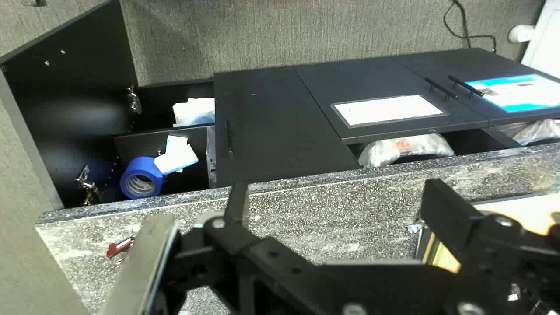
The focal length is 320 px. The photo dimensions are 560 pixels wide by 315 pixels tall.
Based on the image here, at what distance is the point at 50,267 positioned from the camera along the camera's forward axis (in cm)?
172.8

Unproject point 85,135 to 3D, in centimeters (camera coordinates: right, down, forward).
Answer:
(-44.2, -5.0, 72.9)

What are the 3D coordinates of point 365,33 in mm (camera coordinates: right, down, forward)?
(352, -512, 1318)

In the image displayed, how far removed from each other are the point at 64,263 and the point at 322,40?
3.719 feet

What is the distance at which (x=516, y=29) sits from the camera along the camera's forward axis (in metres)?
1.399

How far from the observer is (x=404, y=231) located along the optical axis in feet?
2.439

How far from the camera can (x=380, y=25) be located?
1310mm

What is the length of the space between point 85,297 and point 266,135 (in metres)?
0.544

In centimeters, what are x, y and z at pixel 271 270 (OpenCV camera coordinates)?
(-0.2, 3.0, 8.6)

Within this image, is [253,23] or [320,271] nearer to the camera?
[320,271]

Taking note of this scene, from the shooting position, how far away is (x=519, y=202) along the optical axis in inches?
27.87

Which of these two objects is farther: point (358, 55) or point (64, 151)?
point (358, 55)

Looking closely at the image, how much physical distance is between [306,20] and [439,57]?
539mm

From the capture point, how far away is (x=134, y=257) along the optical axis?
0.097 metres

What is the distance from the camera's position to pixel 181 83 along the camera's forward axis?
1.220 metres

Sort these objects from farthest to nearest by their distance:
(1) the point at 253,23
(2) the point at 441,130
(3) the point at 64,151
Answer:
1. (1) the point at 253,23
2. (2) the point at 441,130
3. (3) the point at 64,151

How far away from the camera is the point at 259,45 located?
4.195ft

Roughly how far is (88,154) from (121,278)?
0.755m

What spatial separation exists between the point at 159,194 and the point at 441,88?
90.9 cm

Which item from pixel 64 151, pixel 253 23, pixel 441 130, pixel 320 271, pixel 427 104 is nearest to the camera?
pixel 320 271

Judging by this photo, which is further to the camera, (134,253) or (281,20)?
(281,20)

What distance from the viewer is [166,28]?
119.2 centimetres

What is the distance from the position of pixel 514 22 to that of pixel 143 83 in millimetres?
1592
